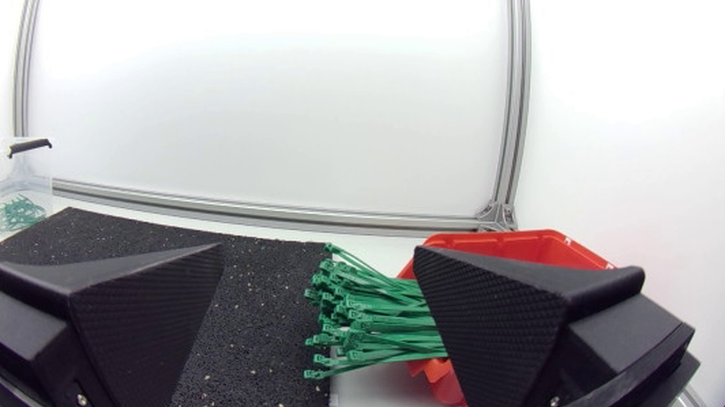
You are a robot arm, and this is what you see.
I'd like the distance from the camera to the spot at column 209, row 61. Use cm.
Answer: 53.0
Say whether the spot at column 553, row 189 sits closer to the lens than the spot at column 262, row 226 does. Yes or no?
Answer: yes
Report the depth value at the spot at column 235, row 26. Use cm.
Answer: 51.2
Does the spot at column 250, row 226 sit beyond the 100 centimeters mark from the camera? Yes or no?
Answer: no
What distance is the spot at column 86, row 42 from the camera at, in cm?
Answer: 46.1
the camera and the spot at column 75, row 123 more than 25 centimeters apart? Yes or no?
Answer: yes
